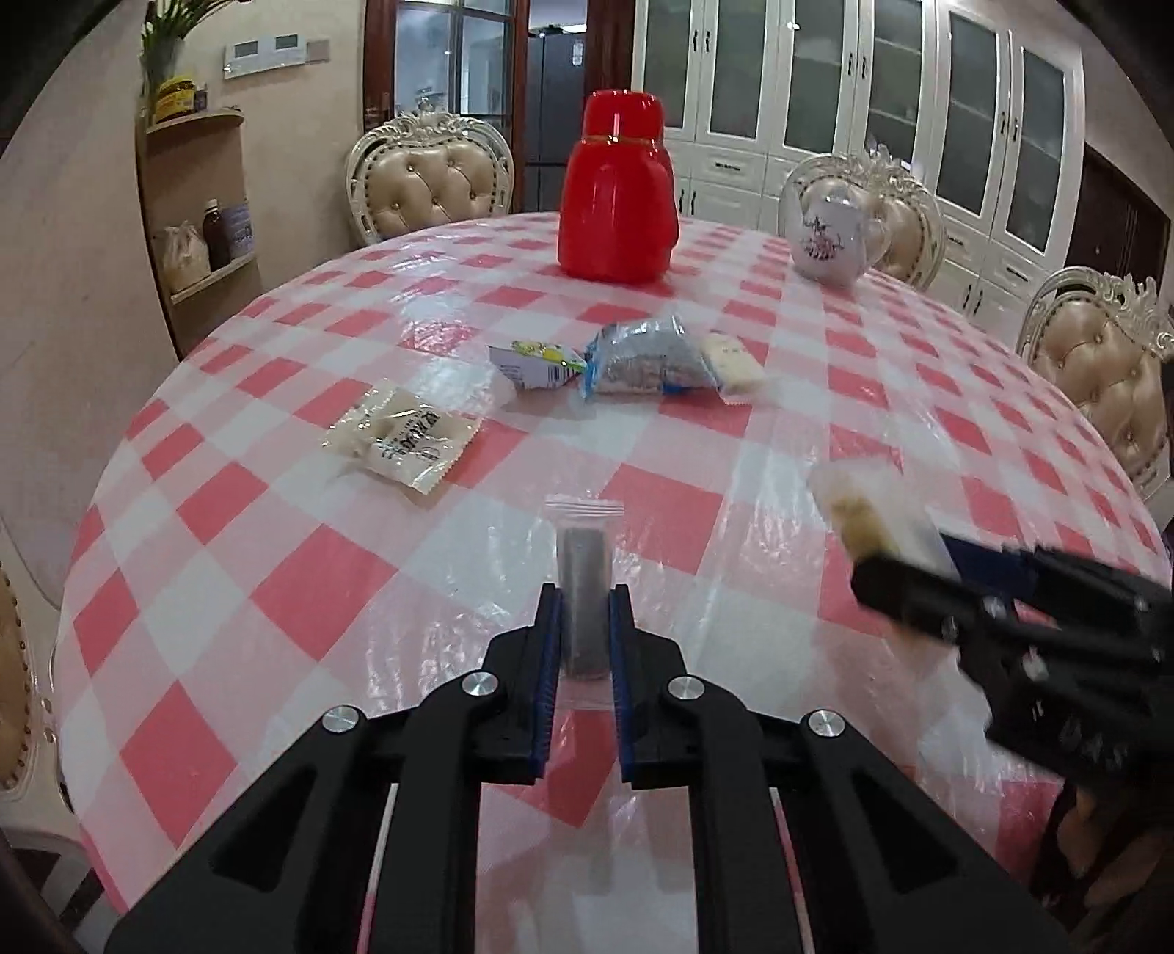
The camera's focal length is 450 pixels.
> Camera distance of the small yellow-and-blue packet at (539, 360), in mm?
261 millimeters.
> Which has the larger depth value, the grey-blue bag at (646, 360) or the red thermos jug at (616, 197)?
The red thermos jug.
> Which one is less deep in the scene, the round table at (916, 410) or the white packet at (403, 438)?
The white packet.
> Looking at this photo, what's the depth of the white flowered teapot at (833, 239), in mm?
527 millimeters.
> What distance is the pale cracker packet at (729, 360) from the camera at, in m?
0.300 meters.
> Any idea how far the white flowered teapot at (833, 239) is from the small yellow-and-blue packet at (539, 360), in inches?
22.0 inches.
